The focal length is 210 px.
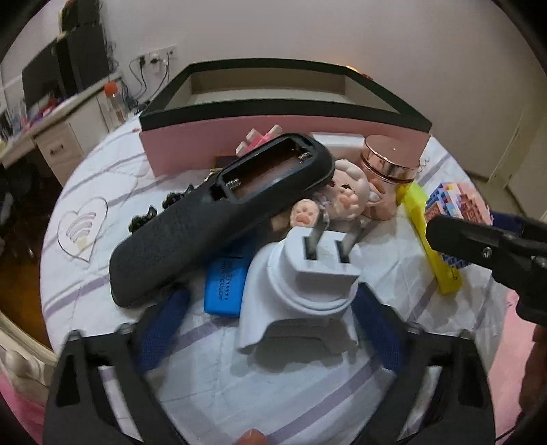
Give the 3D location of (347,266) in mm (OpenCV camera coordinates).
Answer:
(27, 14, 67)

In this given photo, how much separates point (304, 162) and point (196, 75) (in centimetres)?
31.2

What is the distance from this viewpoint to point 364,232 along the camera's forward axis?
0.139m

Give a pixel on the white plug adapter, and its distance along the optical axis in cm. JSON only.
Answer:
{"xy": [308, 284], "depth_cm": 6.7}

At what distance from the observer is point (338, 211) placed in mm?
106

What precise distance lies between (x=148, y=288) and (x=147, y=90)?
131.5cm

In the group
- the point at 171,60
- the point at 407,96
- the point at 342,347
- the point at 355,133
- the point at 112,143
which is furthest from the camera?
the point at 407,96

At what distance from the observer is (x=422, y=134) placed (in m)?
0.163

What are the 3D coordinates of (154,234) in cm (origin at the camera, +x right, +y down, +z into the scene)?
(-5.9, 0.5, 9.8)

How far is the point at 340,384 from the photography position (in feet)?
0.255

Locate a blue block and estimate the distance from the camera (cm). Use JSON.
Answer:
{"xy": [226, 286], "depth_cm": 10.1}

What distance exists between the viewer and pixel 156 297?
0.102 m

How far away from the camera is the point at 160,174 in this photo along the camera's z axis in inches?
6.54

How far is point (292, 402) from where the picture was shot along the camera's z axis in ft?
0.239

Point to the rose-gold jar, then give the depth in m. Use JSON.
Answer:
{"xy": [390, 168], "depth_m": 0.116}

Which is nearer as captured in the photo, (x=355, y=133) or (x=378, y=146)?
(x=378, y=146)

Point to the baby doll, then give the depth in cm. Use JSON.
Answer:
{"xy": [345, 199], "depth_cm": 10.6}

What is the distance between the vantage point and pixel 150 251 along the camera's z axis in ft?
0.310

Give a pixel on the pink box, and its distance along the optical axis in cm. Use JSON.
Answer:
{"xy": [336, 125], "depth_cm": 15.3}

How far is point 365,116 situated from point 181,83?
0.238 meters

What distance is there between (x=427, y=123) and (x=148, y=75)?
130.0cm

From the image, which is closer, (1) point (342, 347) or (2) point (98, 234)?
(1) point (342, 347)

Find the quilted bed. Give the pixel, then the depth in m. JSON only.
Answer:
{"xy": [308, 394], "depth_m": 0.076}
